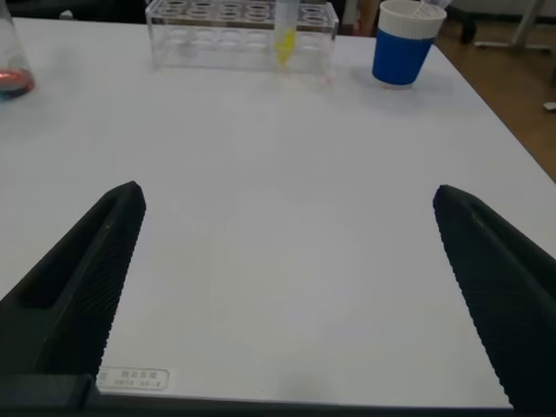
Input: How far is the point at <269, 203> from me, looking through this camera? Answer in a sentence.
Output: The z-distance from the camera to the point at <269, 203> is 32.3 centimetres.
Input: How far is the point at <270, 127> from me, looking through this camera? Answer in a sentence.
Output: The z-distance from the camera to the point at <270, 127> is 41.2 centimetres.
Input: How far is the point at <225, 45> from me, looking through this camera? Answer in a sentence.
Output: The z-distance from the camera to the point at <225, 45> is 50.8 centimetres.
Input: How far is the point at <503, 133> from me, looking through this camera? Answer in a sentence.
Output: The z-distance from the camera to the point at <503, 133> is 43.8 centimetres.
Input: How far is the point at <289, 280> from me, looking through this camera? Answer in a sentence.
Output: The z-distance from the camera to the point at <289, 280> is 26.6 centimetres.
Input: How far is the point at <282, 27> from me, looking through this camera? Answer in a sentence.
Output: The z-distance from the camera to the point at <282, 27> is 48.6 centimetres.
